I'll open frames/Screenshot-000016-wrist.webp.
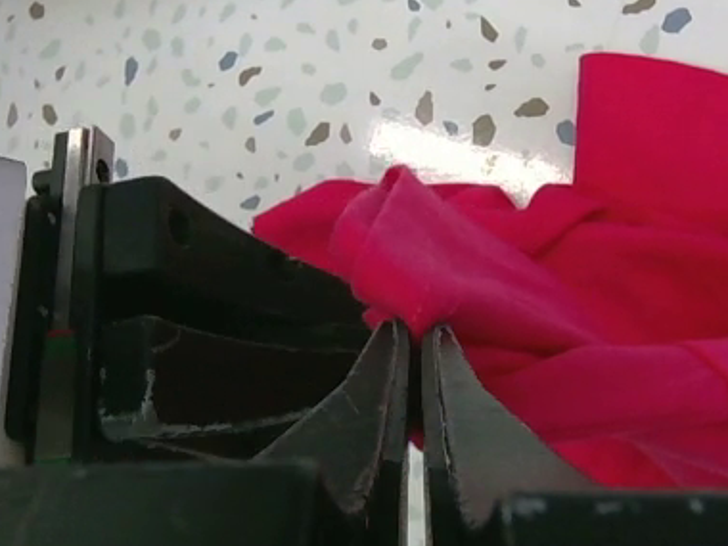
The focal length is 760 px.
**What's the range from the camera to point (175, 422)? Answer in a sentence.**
Point (175, 422) is at a depth of 14.4 centimeters.

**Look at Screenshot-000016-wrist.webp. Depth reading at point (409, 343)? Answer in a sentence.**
The distance from the camera to point (409, 343) is 13.1 centimeters.

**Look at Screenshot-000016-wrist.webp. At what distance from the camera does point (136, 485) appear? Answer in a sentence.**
The z-distance from the camera to point (136, 485) is 3.5 centimeters.

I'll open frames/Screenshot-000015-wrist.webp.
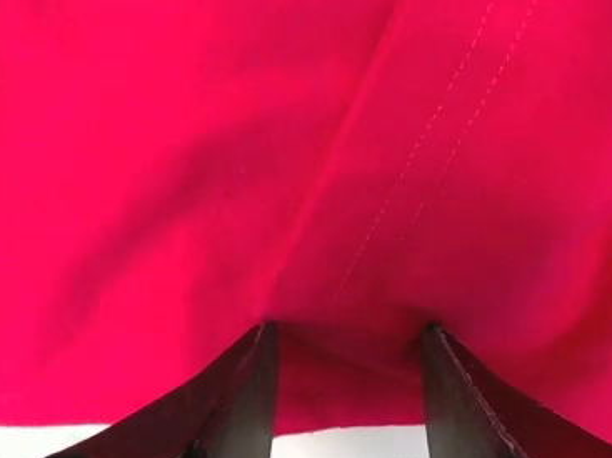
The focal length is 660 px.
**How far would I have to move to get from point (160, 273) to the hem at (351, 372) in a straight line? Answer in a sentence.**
The distance separating point (160, 273) and the hem at (351, 372) is roughly 5.0 centimeters.

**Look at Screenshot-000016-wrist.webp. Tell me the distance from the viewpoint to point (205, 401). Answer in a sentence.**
Relative to the camera, point (205, 401) sits at a depth of 15.2 centimeters.

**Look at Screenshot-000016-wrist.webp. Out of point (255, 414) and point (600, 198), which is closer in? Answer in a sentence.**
Between point (255, 414) and point (600, 198), the one closer to the camera is point (255, 414).

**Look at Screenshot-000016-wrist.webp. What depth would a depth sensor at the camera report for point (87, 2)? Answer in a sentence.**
Point (87, 2) has a depth from the camera of 59.3 centimeters.

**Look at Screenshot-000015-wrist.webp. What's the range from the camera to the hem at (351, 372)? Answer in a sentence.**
Along the camera's viewing axis, the hem at (351, 372) is 15.5 centimeters out.

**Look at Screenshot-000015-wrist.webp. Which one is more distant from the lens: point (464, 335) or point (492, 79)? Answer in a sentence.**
Given point (464, 335) and point (492, 79), the farther one from the lens is point (464, 335).

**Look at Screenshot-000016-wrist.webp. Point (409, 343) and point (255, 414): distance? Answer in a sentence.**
The straight-line distance between point (409, 343) and point (255, 414) is 4.8 centimeters.

